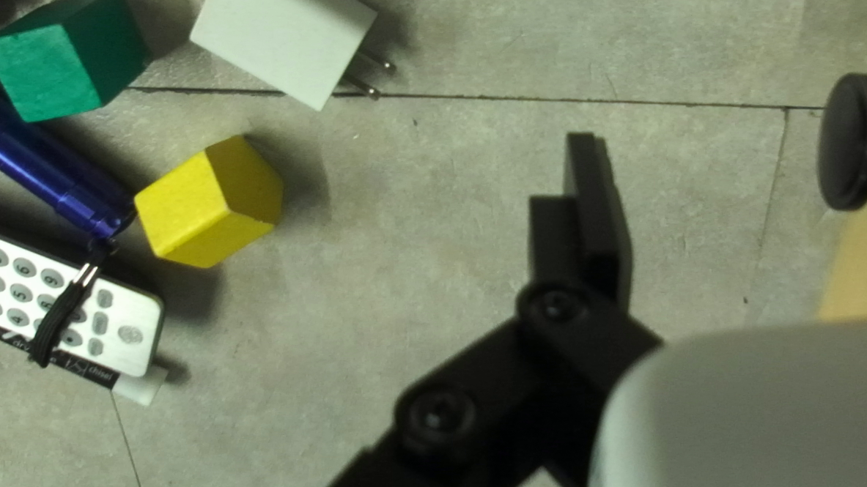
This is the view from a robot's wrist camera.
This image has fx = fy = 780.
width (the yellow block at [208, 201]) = 54 mm
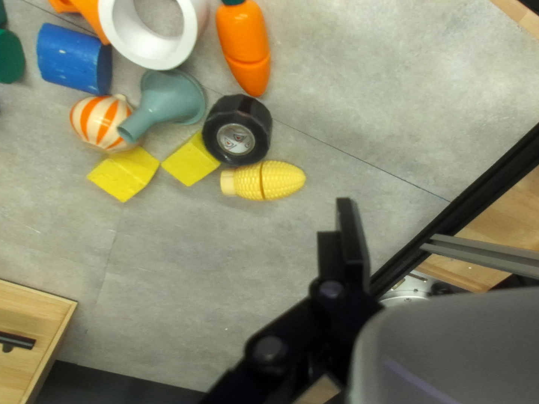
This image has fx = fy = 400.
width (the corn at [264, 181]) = 35 mm
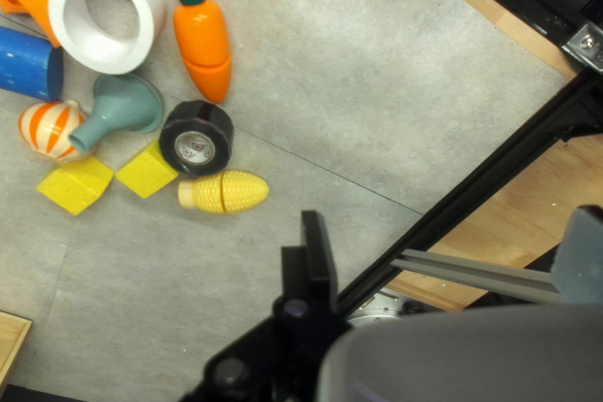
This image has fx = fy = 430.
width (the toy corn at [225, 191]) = 36 mm
